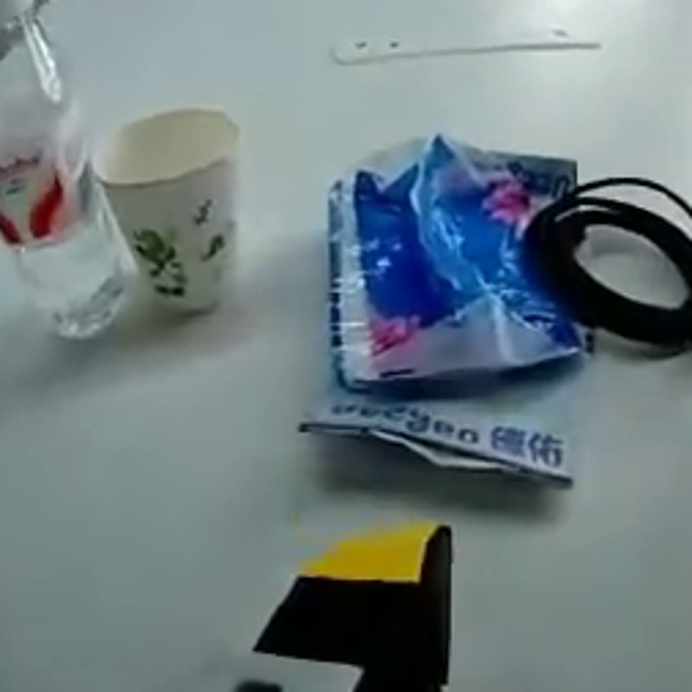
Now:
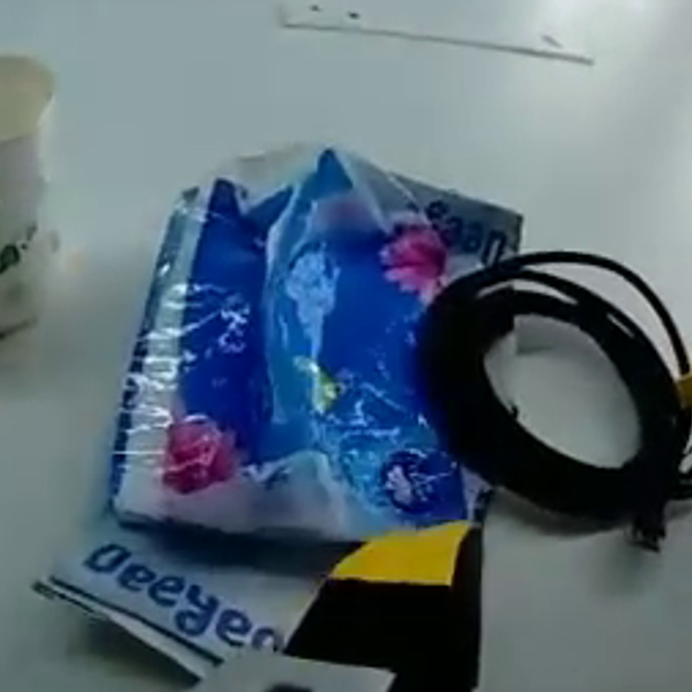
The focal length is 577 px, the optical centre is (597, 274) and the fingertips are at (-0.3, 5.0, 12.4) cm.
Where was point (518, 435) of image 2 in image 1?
[606, 294]
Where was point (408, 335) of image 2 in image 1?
[517, 248]
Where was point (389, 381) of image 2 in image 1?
[512, 277]
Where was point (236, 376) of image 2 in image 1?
[412, 283]
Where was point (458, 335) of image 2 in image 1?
[551, 243]
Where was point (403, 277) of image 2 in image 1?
[503, 215]
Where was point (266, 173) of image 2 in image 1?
[391, 161]
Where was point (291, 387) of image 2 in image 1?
[462, 271]
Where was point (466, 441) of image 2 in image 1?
[570, 306]
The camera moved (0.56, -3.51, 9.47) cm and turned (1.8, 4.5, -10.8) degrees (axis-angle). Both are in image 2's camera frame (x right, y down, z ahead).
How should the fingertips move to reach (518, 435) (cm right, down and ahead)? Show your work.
In image 1: (606, 294)
Lens distortion: small
With the camera's turn undone = (606, 294) rotated by (-1.8, -4.5, 10.8) degrees = (555, 309)
Disparity in y = 309 - 435 = -126 px
Pixels from centre = 309 - 274 = 35 px
Depth = (focal length * move down - pixels from centre * move ahead) / disparity = (577 * (-3.51) - 35 * 9.47) / (-126) = (-2025.27 - 331.45) / (-126) = -2356.72 / (-126) = 18.7 cm
Right of the camera ~ -2.6 cm
Down from the camera ~ 5.4 cm
Offset = (right, down, depth) - fingertips = (-2.6, 5.4, 18.7) - (-0.3, 5.0, 12.4) = (-2.3, 0.4, 6.3) cm
Between the fingers? no
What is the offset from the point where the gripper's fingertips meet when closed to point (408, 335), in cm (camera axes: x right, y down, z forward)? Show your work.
In image 1: (517, 248)
Lens distortion: small
With the camera's turn undone = (517, 248) rotated by (-1.8, -4.5, 10.8) degrees = (475, 247)
Disparity in y = 247 - 335 = -88 px
Pixels from centre = 247 - 274 = -27 px
Depth = (focal length * move down - pixels from centre * move ahead) / disparity = (577 * (-3.51) - (-27) * 9.47) / (-88) = (-2025.27 - (-255.69)) / (-88) = -1769.58 / (-88) = 20.1 cm
Right of the camera ~ -6.8 cm
Down from the camera ~ 2.2 cm
Offset = (right, down, depth) - fingertips = (-6.8, 2.2, 20.1) - (-0.3, 5.0, 12.4) = (-6.5, -2.8, 7.7) cm
Between the fingers? no
